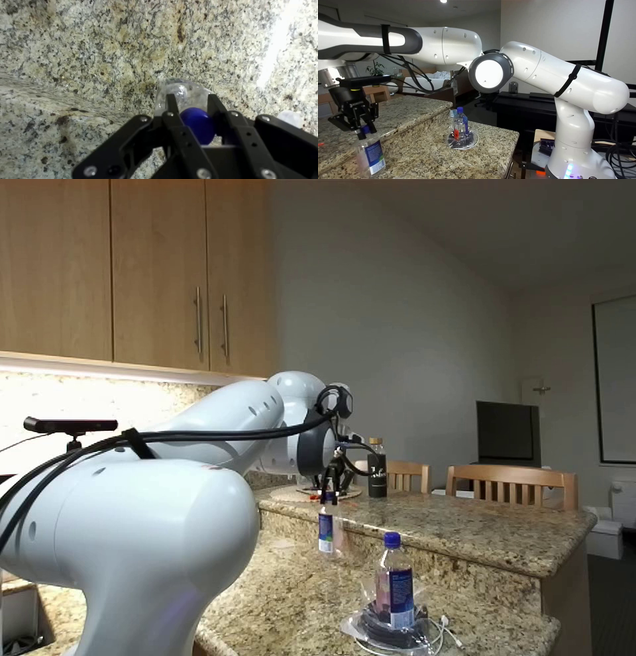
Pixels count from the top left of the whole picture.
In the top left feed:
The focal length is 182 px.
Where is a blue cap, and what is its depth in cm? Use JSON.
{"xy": [198, 125], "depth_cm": 14.0}
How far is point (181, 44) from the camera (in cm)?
32.8
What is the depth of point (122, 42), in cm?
32.3
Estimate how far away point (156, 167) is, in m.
0.231
